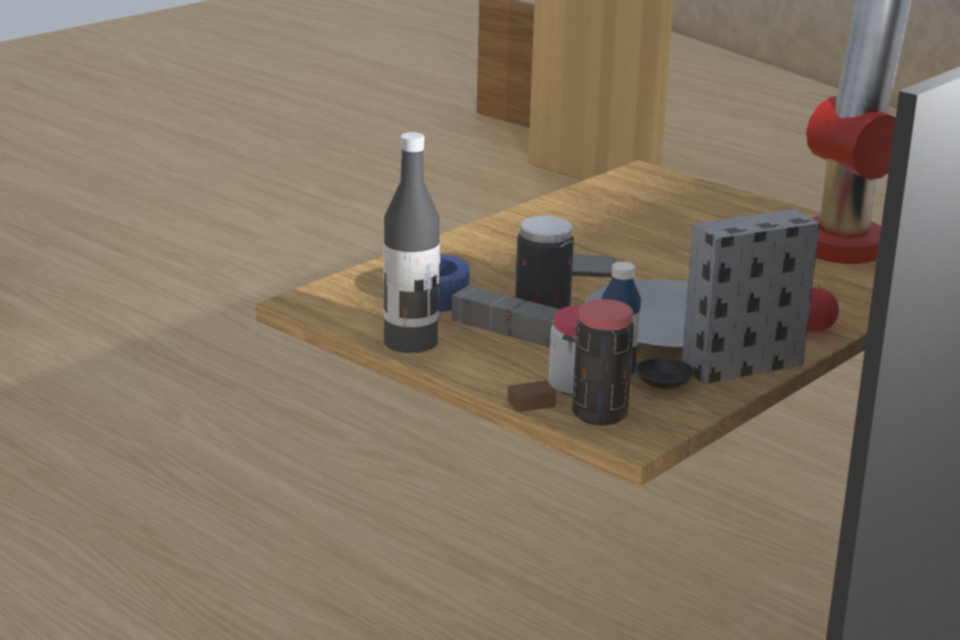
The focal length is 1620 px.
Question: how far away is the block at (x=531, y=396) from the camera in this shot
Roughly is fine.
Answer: 7 feet

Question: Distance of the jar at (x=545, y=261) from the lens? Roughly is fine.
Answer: 8 feet

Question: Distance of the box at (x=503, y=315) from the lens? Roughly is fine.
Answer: 8 feet

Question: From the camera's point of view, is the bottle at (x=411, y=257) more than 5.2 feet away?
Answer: Yes

